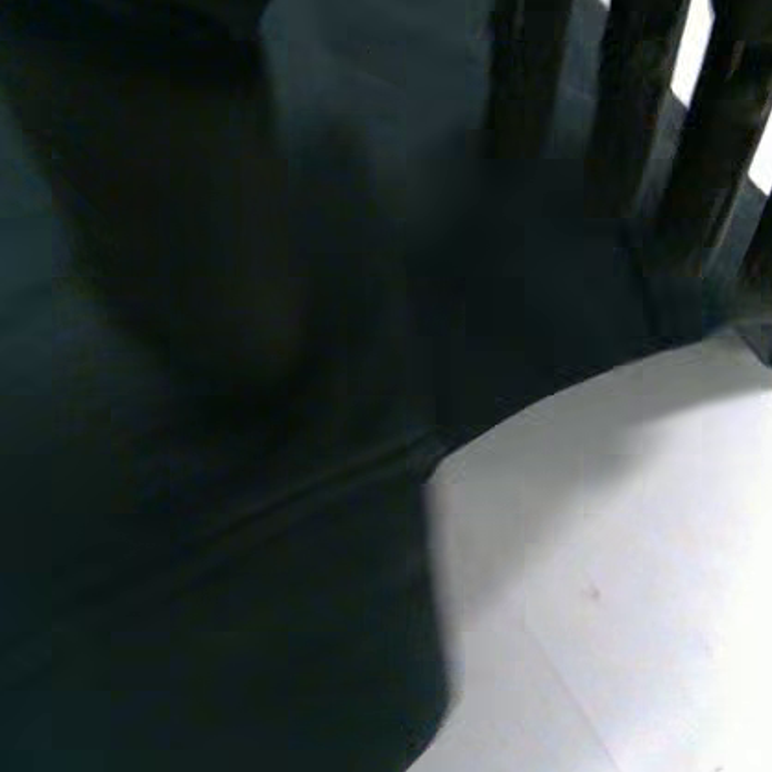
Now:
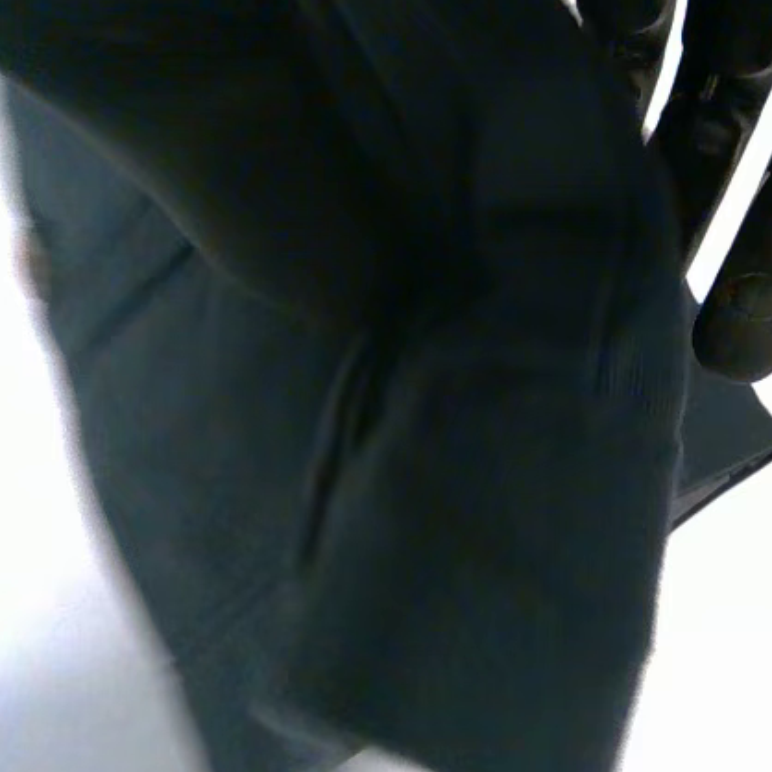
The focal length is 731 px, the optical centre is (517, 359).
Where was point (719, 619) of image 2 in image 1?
[766, 576]
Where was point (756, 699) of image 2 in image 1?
out of view
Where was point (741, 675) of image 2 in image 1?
out of view
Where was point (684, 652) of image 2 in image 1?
[733, 631]
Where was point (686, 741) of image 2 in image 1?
[764, 748]
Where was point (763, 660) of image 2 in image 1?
out of view
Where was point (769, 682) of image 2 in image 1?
out of view
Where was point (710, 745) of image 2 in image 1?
out of view
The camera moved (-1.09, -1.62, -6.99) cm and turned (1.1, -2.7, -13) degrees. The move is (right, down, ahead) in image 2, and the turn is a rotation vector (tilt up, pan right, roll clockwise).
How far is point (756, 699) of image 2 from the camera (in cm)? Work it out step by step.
Match in image 1: out of view, so can't triangulate
Depth ≈ 27.9 cm
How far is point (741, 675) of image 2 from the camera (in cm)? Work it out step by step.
Match in image 1: out of view, so can't triangulate
Depth ≈ 28.0 cm
